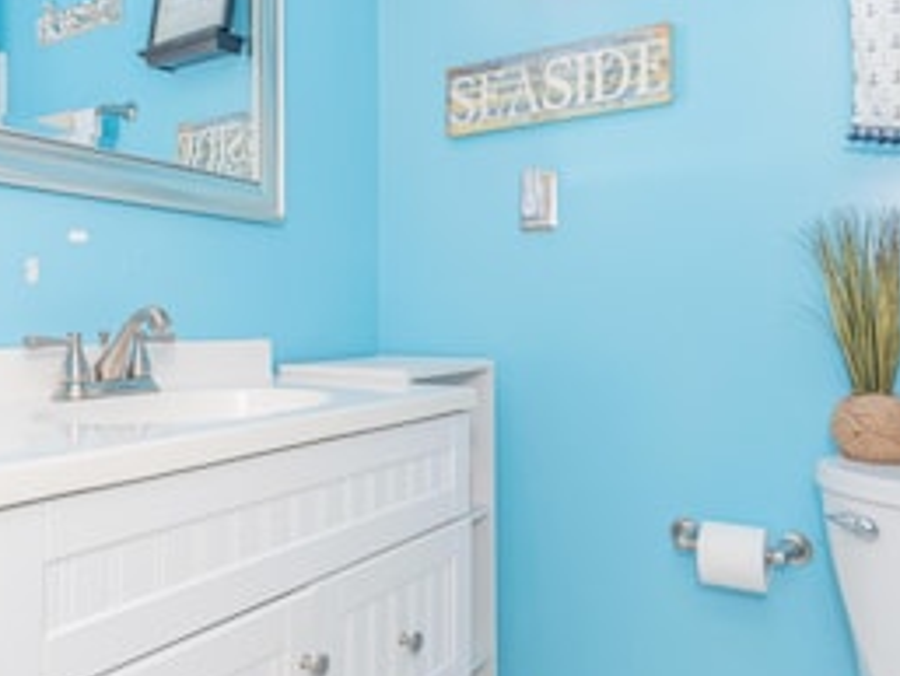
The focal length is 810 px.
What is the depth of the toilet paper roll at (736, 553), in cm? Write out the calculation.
Endpoints: (694, 557), (766, 557)
True size ≈ 11.9 cm
Size in pixels = 766 - 694 = 72 px
Depth = focal length · true size / size in pixels = 810 · 11.9 / 72 = 133.9 cm
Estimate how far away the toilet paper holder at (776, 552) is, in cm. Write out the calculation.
Endpoints: (670, 535), (813, 552)
True size ≈ 23.7 cm
Size in pixels = √((813 - 670)² + (552 - 535)²) = 144 px
Depth = focal length · true size / size in pixels = 810 · 23.7 / 144 = 133.3 cm
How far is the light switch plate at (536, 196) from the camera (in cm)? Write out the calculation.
Endpoints: (538, 167), (538, 233)
True size ≈ 12.9 cm
Size in pixels = 233 - 167 = 66 px
Depth = focal length · true size / size in pixels = 810 · 12.9 / 66 = 158.3 cm
